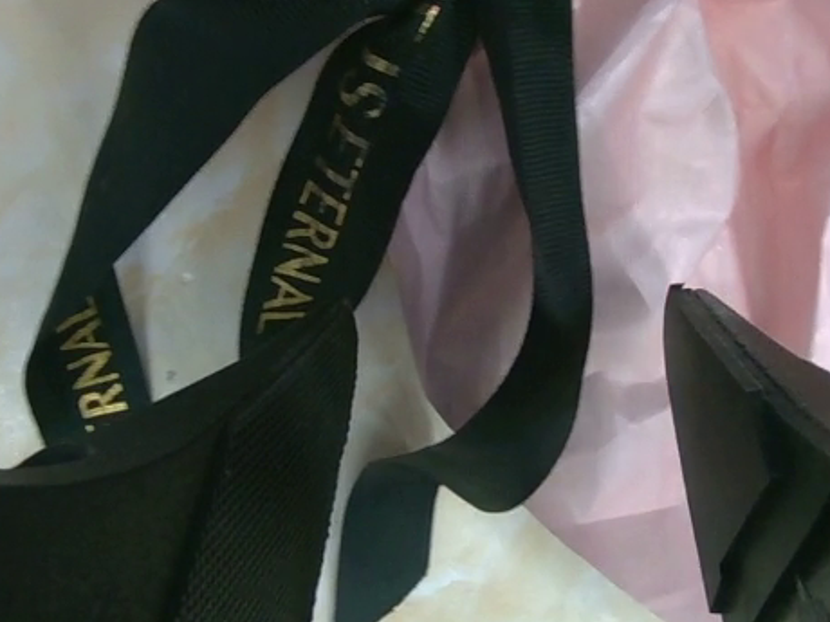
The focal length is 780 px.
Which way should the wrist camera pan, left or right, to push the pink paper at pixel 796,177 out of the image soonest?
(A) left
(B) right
(A) left
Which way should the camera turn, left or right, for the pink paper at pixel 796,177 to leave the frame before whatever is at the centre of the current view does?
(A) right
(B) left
(B) left
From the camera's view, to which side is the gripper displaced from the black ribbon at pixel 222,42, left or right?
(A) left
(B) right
(B) right
